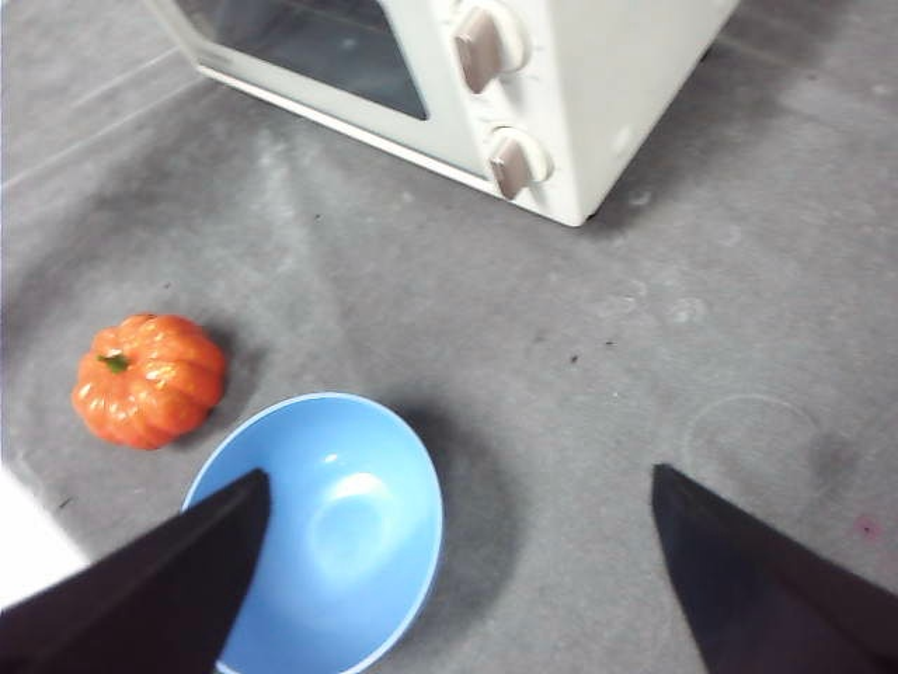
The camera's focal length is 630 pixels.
Input: What's the remaining forward stroke to the pumpkin at 148,381? (Unit: inches)
Output: 9.0 in
Input: Does the end effector need a leftward or rightward shift to align with the bowl at 338,528?
Output: left
Input: Relative to the gripper, how far over to the left or right is the pumpkin at 148,381? (Unit: inches)
Output: 7.1 in left
Input: How far ahead of the fingertips is the bowl at 338,528, measured along the gripper's pointing direction? (Unit: inches)
Output: 7.1 in
Input: The bowl at 338,528 relative to the end effector axis, up/down, as seen from the wrist camera? (Unit: inches)
Output: 5.9 in down
